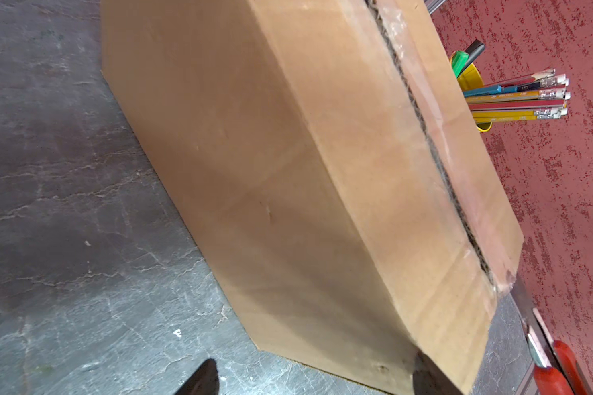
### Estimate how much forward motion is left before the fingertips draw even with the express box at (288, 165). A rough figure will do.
Around 2 cm

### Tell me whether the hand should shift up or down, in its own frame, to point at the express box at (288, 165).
Up

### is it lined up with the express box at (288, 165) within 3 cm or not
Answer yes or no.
No

